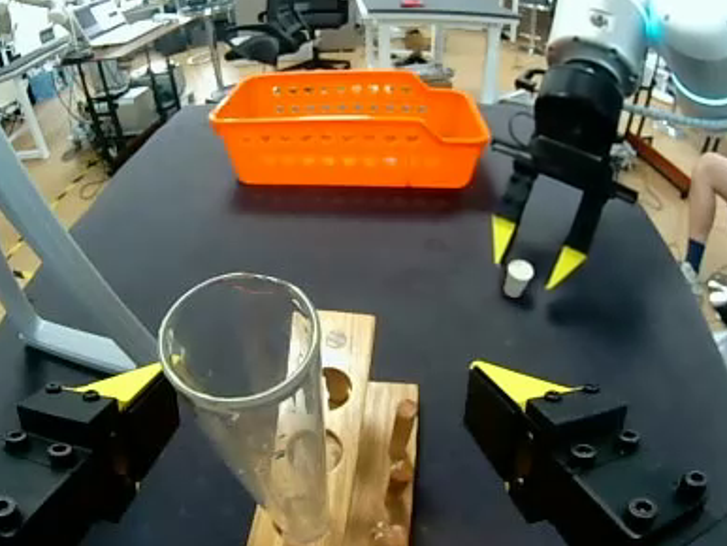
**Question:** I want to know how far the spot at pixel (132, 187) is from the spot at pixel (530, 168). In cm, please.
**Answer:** 45 cm

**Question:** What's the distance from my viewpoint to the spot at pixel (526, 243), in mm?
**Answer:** 365 mm

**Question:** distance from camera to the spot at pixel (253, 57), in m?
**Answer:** 1.85 m

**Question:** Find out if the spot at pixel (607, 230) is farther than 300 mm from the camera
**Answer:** yes

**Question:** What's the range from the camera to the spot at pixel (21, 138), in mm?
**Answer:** 2470 mm

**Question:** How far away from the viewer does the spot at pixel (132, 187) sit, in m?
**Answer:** 0.44 m

